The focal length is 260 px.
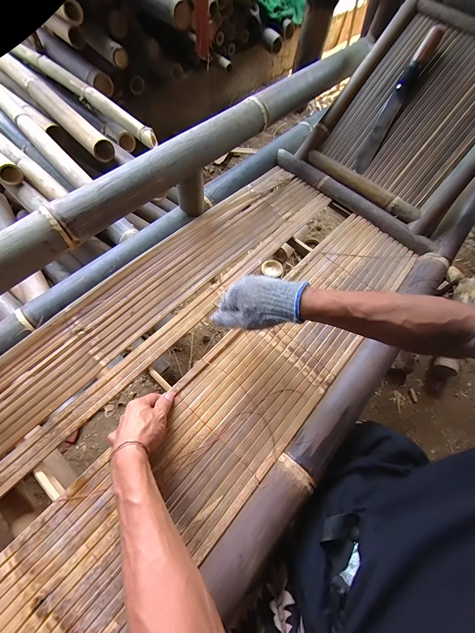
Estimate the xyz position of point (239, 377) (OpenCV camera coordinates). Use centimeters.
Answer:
(0.3, 10.9, 47.5)

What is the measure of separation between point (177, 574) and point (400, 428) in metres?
0.75

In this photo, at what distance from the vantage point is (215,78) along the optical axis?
113.7cm

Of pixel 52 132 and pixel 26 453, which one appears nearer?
pixel 26 453

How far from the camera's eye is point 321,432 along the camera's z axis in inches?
16.99

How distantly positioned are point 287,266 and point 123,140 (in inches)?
26.03

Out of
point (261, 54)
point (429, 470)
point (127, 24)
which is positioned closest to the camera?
point (429, 470)

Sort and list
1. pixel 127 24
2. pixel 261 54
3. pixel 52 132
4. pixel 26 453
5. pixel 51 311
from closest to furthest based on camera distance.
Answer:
pixel 26 453, pixel 51 311, pixel 52 132, pixel 127 24, pixel 261 54

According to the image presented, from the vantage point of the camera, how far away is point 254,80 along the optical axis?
4.255 ft

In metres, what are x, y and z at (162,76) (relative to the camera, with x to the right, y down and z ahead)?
(-0.261, -0.838, 0.921)

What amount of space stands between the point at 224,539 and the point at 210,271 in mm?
446

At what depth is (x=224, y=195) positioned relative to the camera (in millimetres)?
664

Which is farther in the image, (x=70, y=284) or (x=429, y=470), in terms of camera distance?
(x=70, y=284)

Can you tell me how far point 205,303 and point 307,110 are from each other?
1.37 meters

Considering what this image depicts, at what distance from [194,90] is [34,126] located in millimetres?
671

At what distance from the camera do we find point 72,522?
1.204 ft

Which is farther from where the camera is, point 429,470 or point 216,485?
point 216,485

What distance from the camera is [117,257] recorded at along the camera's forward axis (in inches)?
21.26

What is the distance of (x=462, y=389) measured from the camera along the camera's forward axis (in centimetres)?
82.8

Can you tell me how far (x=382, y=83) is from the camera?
2.102ft

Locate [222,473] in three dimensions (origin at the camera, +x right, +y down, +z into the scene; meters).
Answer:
(-0.023, 0.245, 0.410)

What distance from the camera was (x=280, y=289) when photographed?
352mm

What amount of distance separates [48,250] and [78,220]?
64mm
